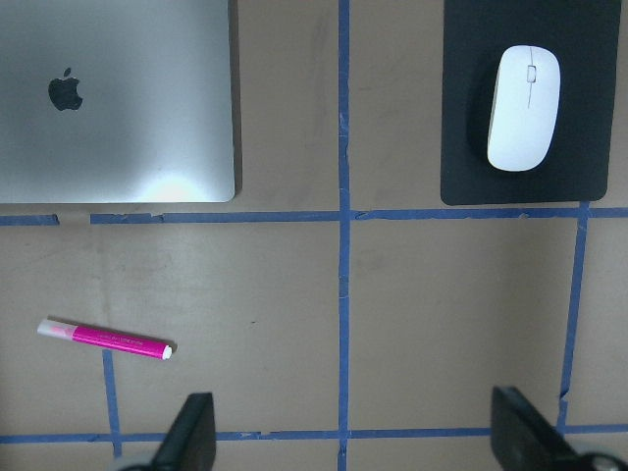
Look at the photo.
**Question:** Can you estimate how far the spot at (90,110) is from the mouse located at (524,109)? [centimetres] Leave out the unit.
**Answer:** 39.7

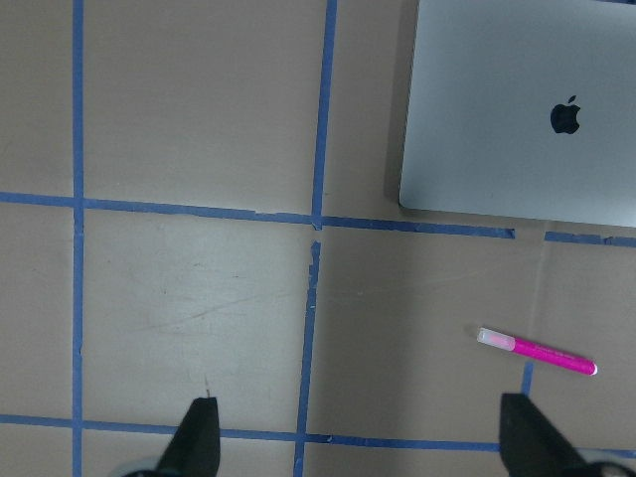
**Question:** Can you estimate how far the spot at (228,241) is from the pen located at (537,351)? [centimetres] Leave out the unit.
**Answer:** 34.5

